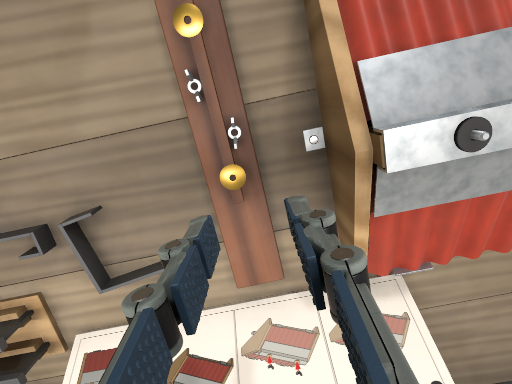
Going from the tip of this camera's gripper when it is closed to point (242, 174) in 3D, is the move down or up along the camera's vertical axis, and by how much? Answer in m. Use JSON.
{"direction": "up", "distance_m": 0.045}

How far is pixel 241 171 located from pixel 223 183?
0.077 feet

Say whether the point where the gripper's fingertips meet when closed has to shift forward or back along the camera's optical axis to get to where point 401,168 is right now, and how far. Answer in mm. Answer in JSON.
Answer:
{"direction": "forward", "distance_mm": 49}

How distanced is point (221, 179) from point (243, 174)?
0.94 inches

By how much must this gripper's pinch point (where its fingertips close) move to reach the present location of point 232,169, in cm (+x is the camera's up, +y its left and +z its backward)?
(5.0, 2.2, -15.2)

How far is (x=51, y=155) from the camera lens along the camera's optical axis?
1.100ft

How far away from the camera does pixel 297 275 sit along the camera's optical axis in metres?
0.381

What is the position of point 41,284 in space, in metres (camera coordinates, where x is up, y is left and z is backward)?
(-0.115, 0.267, -0.381)

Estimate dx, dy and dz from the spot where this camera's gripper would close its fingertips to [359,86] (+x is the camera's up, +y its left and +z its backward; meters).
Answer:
(0.108, -0.083, -0.071)

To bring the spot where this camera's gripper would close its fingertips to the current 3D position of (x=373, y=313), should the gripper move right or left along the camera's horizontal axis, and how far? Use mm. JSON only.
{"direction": "right", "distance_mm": 37}

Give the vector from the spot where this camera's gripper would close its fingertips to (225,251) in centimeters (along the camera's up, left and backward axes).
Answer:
(-4.6, 3.4, -20.2)

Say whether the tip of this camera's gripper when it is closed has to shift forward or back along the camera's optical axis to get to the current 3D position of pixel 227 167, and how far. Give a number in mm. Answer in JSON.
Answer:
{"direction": "forward", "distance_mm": 153}

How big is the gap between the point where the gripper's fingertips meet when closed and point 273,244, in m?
0.194

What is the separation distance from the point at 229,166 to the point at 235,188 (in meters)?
0.025

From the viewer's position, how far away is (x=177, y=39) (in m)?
0.294

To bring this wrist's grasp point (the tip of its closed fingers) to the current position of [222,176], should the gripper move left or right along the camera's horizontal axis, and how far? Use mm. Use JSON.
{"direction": "left", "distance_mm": 33}

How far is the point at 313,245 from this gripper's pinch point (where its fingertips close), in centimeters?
5.1

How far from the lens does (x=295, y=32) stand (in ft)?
0.993

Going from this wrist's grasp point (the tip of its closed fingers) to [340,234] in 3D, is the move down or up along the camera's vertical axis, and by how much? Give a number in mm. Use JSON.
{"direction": "down", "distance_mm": 23}

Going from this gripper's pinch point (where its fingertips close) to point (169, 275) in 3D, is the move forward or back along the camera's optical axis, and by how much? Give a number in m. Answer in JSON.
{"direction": "back", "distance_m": 0.042}
